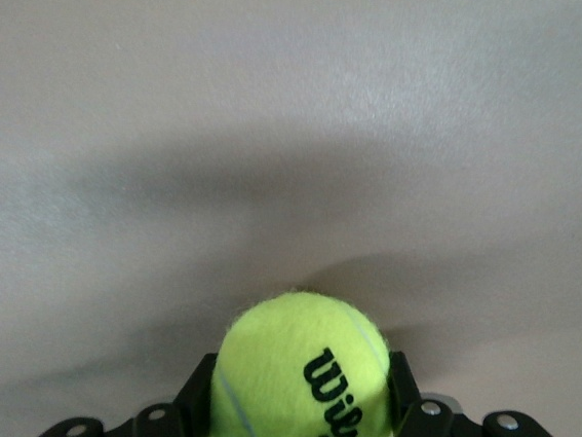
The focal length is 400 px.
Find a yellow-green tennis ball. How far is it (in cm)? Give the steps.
Pixel: (302, 398)
Endpoints: (212, 380), (386, 380)
Size in the image = 386 - 212 = 174 px
Actual size: about 5.8 cm
Distance from the camera = focal length * actual size / size in the image = 400 * 5.8 / 174 = 13.3 cm
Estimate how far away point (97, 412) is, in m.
0.182
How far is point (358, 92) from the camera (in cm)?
15.6
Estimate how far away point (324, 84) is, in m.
0.155
